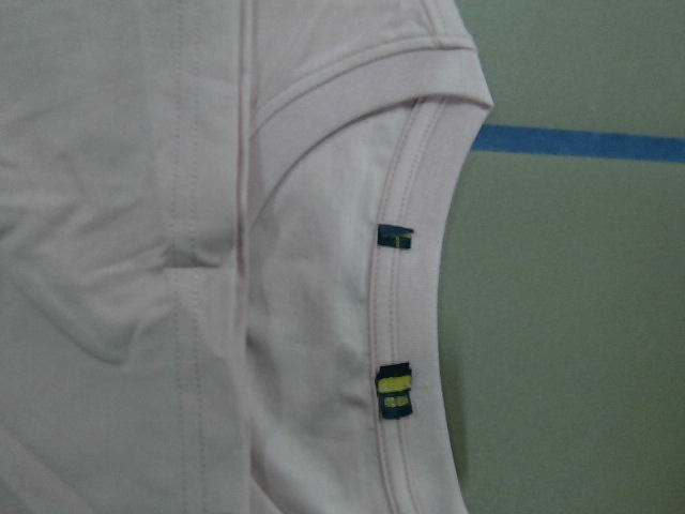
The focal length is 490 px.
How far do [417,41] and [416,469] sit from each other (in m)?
0.15

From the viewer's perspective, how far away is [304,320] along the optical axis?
0.16m

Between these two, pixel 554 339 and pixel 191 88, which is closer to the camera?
pixel 191 88

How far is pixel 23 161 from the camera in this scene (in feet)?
0.48

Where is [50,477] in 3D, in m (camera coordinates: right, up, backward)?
(-0.086, -0.065, -0.144)

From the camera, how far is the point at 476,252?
0.576ft

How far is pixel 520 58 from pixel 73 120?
0.15 metres

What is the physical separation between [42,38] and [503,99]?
0.505ft

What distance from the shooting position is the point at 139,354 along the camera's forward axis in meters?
0.15

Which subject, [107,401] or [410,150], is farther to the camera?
[410,150]

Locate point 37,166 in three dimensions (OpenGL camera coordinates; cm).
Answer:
(-9.2, 2.7, -14.8)

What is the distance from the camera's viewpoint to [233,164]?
0.524 feet

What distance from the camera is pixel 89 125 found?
15.2cm

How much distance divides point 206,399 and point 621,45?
0.20 metres

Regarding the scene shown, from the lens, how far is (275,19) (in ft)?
0.55

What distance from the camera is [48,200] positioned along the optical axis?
0.15 m

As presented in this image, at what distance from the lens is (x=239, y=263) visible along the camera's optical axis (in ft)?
0.52

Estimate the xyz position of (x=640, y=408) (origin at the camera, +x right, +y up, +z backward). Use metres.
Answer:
(0.111, -0.057, -0.185)

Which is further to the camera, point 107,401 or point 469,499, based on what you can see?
point 469,499

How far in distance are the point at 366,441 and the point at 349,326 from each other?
0.04m

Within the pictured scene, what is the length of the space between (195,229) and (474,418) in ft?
0.37
